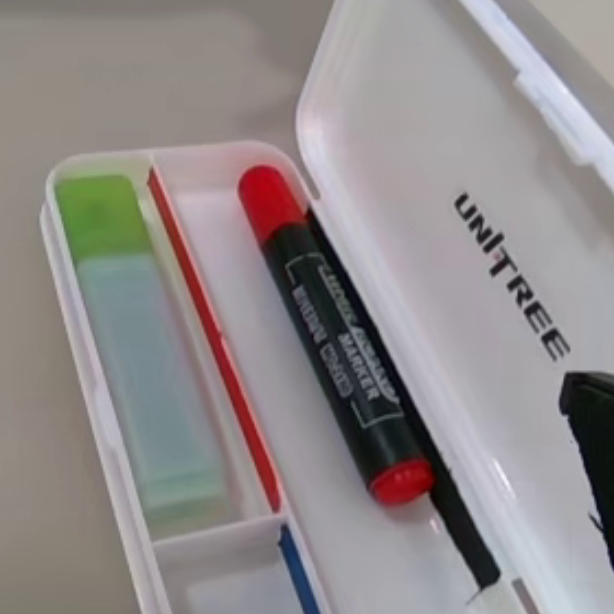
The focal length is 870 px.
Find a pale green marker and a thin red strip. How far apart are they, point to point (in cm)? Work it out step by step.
Pale green marker: at (150, 373), depth ≈ 24.8 cm
Thin red strip: at (156, 183), depth ≈ 28.7 cm
Difference across the image ≈ 6.1 cm
Depth difference = 28.7 − 24.8 = 3.9 cm
Straight-line distance = √(difference across the image² + depth difference²) = √(6.1² + 3.9²) = 7.2 cm
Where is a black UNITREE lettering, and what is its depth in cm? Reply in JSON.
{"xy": [492, 242], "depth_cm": 22.2}
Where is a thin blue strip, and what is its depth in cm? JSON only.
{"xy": [288, 542], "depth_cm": 22.4}
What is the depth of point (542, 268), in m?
0.208
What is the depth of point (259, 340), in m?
0.271
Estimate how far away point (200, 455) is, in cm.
23.5
